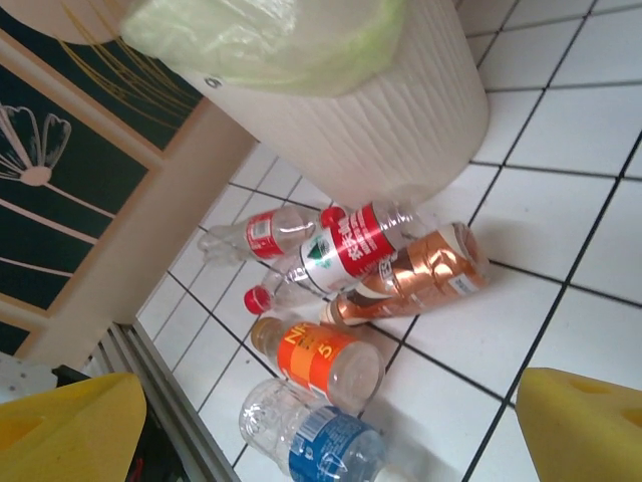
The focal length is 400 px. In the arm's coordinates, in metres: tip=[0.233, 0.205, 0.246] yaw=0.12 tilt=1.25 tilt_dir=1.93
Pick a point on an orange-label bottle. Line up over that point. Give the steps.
Orange-label bottle: pixel (319, 362)
Going straight down, the gripper lands: below the picture
Gap right in the picture ~ -0.130 m
Gap up in the picture ~ 0.105 m
Picture right, in the arm's axes = (cos(yaw), sin(yaw)) = (cos(0.12), sin(0.12)) = (0.993, 0.120)
Picture up, in the arm's axes = (-sin(yaw), cos(yaw)) = (-0.120, 0.993)
Move = gap right * picture right + gap up * picture up = -0.130 * (0.993, 0.120) + 0.105 * (-0.120, 0.993) = (-0.142, 0.089) m
Goal = tip + move = (0.233, 0.205) + (-0.142, 0.089) = (0.091, 0.294) m
Distance to move = sqrt((-0.142)**2 + 0.089**2) = 0.168 m
Lined up already (within 0.02 m)? 0.168 >= 0.02, so no
